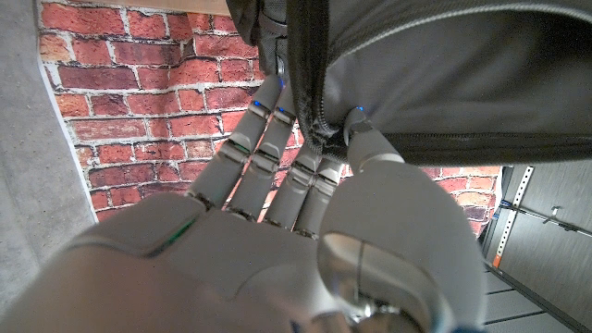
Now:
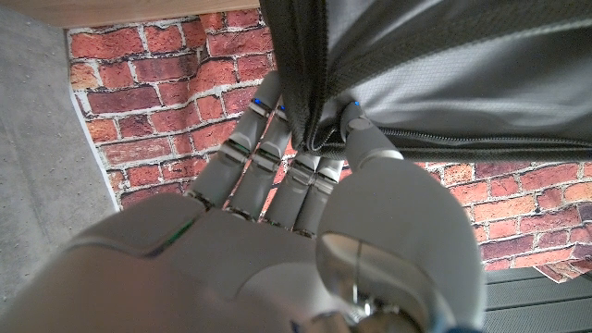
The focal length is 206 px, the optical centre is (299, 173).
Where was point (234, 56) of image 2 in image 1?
[218, 58]
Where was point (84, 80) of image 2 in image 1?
[55, 52]
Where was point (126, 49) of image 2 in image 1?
[105, 28]
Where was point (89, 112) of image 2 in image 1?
[58, 85]
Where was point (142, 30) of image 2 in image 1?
[125, 13]
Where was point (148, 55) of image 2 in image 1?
[129, 38]
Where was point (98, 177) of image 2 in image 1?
[66, 151]
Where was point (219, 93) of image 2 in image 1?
[202, 89]
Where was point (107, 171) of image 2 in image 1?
[75, 146]
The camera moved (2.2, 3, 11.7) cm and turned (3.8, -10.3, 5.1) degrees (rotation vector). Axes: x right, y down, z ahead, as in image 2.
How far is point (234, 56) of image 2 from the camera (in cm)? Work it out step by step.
Same point in image 1: (218, 58)
Lens distortion: small, but non-square pixels can throw off triangulation
Depth ≈ 54.2 cm
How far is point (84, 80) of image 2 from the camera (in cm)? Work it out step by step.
Same point in image 1: (55, 52)
Lens distortion: small, but non-square pixels can throw off triangulation
Depth ≈ 56.2 cm
